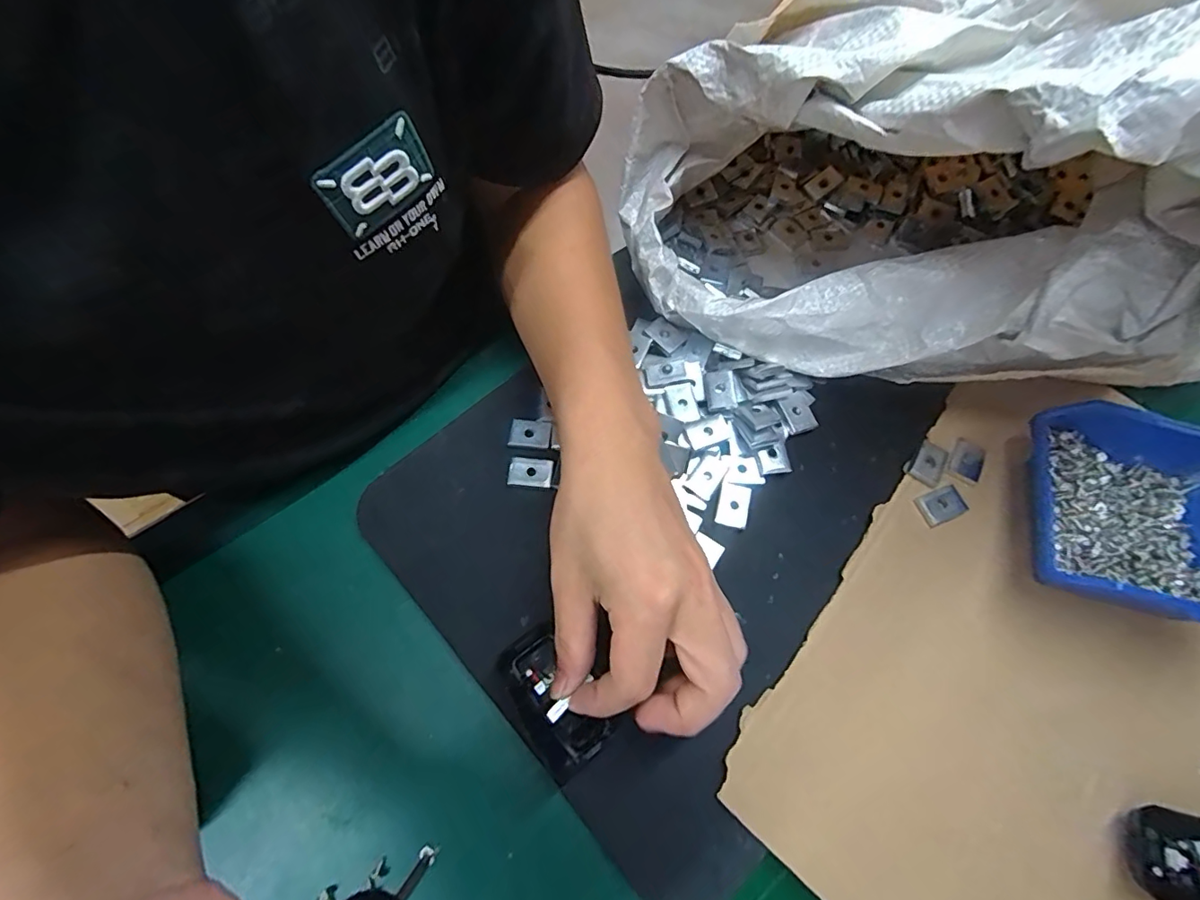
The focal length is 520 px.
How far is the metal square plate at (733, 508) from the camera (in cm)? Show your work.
Opposite edges: (737, 484), (729, 527)
Physical span ≈ 2.8 cm
Span in the image = √((737 - 729)² + (527 - 484)²) = 44 px
Distance from the camera = focal length × physical span / span in the image = 520 × 2.8 / 44 = 33.1 cm
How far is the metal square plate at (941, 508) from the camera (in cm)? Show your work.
Opposite edges: (921, 516), (960, 494)
Physical span ≈ 2.9 cm
Span in the image = √((960 - 921)² + (516 - 494)²) = 45 px
Distance from the camera = focal length × physical span / span in the image = 520 × 2.9 / 45 = 33.5 cm
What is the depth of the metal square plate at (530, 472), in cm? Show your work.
Opposite edges: (507, 471), (553, 475)
Physical span ≈ 3.0 cm
Span in the image = √((553 - 507)² + (475 - 471)²) = 46 px
Distance from the camera = focal length × physical span / span in the image = 520 × 3.0 / 46 = 33.9 cm
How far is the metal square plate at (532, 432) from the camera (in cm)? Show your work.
Opposite edges: (509, 433), (551, 435)
Physical span ≈ 2.8 cm
Span in the image = √((551 - 509)² + (435 - 433)²) = 42 px
Distance from the camera = focal length × physical span / span in the image = 520 × 2.8 / 42 = 34.7 cm
